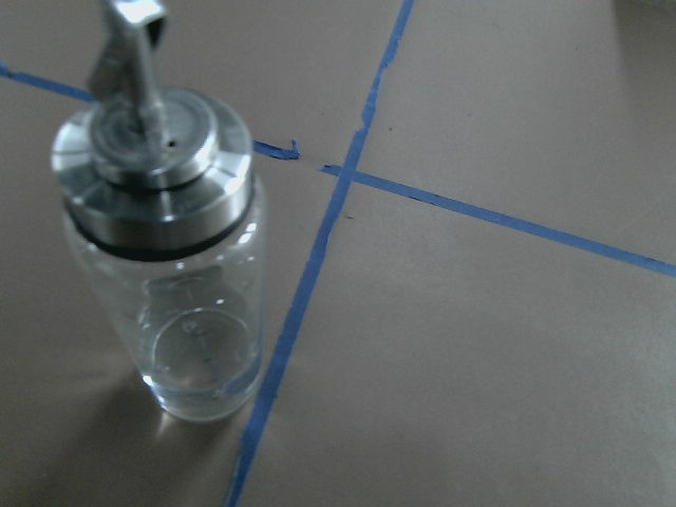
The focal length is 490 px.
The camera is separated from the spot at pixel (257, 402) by 26.2 cm.
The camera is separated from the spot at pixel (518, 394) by 28.7 cm.
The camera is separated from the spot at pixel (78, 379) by 25.6 cm.
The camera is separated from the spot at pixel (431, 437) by 26.6 cm.
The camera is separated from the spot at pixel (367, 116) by 39.1 cm.
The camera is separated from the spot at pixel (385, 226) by 33.6 cm.
